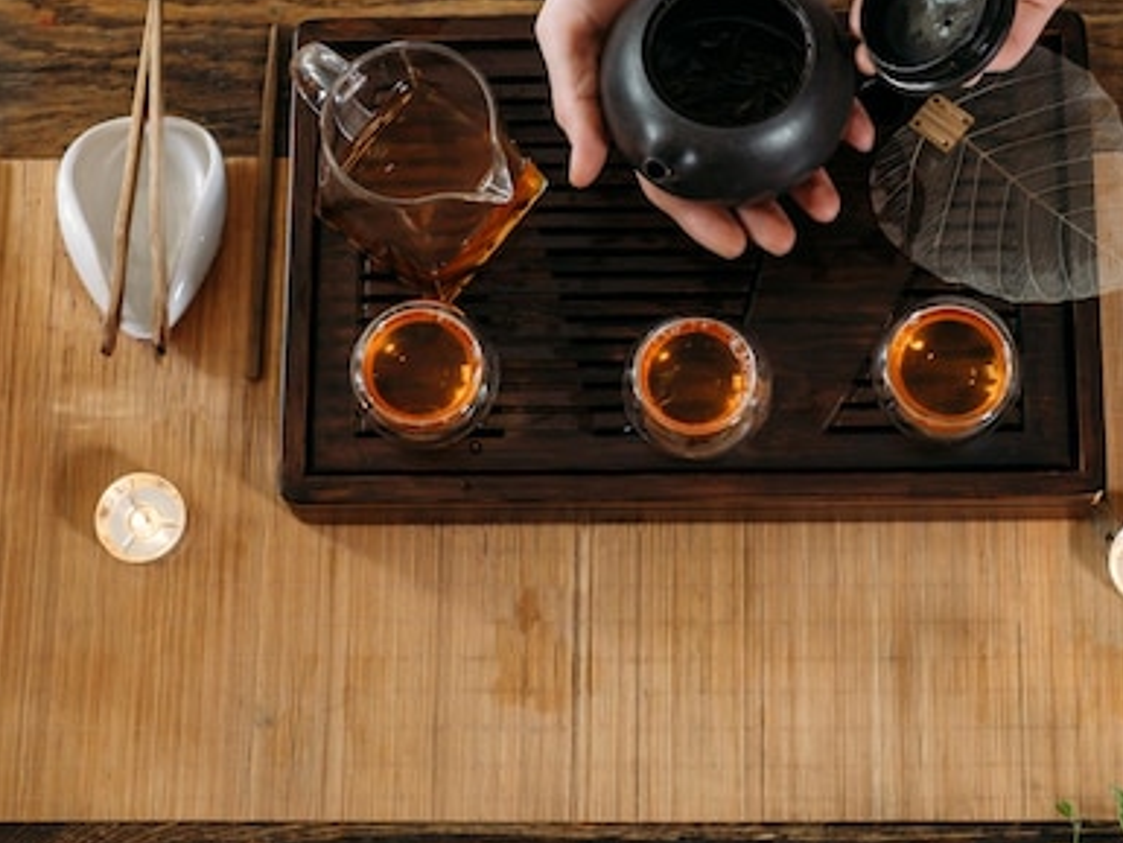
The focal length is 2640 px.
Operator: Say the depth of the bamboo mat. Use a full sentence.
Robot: The camera depth at the bamboo mat is 109.2 centimetres.
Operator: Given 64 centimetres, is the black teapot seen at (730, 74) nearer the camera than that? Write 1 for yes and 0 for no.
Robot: 0
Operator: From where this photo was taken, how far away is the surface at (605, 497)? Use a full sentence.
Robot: The surface at (605, 497) has a depth from the camera of 106.1 centimetres.
